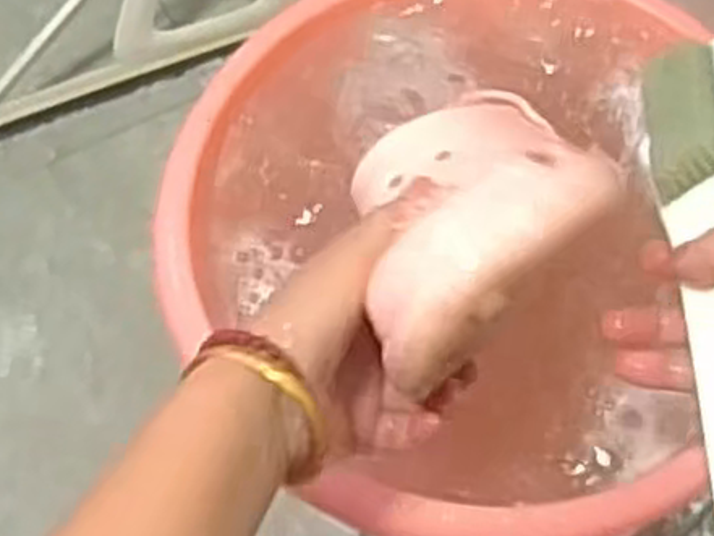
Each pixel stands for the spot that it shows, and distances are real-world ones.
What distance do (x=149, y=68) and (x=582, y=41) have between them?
486mm

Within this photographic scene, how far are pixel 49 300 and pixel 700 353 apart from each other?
655mm

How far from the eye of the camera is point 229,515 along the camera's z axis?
0.393m

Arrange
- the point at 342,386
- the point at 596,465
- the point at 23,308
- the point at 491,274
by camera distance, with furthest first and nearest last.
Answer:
the point at 23,308 → the point at 596,465 → the point at 342,386 → the point at 491,274

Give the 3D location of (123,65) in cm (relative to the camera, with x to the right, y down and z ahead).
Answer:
(-20.3, -17.8, 102.7)

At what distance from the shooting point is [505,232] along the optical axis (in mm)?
410

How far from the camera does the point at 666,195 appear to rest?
1.513 feet

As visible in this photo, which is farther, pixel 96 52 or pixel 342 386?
pixel 96 52

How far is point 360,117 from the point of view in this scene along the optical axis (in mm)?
636

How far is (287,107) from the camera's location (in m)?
0.666

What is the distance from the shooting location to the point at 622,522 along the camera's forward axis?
1.739 feet

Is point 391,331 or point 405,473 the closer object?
point 391,331

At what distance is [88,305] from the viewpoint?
0.950 metres

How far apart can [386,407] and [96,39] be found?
0.628m

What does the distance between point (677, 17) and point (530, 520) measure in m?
0.316

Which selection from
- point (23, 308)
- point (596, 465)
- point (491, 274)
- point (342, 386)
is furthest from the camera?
point (23, 308)

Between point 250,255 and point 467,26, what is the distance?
0.191 m

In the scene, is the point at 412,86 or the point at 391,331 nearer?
the point at 391,331

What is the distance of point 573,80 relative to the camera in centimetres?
66.9

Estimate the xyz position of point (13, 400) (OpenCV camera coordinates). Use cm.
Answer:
(-25.7, 9.9, 91.4)

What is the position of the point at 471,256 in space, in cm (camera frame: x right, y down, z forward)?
(4.1, -0.4, 41.1)

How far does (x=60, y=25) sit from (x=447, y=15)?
1.449 feet

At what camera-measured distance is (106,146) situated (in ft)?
3.383
